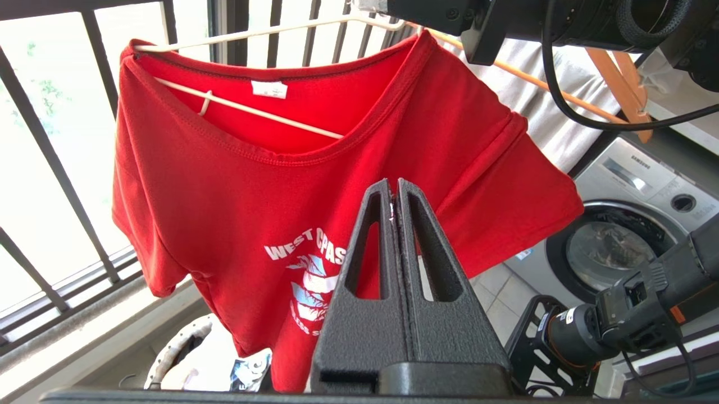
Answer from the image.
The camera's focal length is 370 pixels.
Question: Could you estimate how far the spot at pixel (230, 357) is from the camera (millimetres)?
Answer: 955

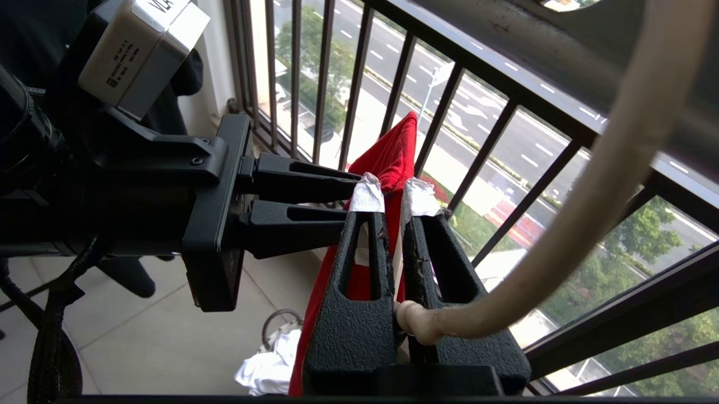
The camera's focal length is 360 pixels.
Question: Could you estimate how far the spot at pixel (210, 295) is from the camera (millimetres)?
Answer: 159

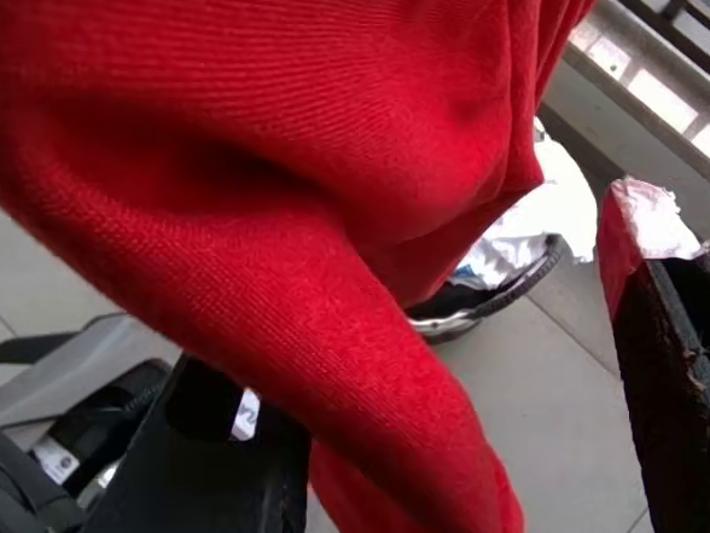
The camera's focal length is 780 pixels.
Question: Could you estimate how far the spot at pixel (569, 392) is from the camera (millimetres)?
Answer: 1236

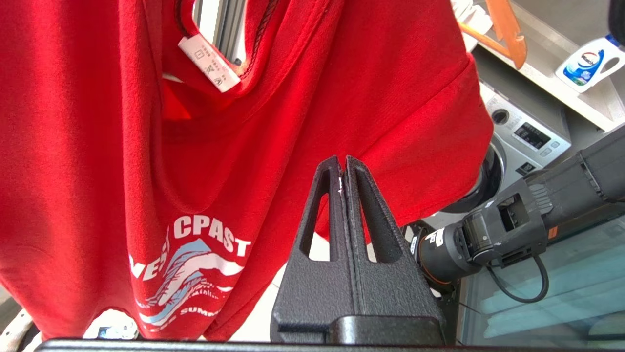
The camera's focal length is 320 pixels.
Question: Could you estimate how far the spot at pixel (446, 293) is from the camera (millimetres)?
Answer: 563

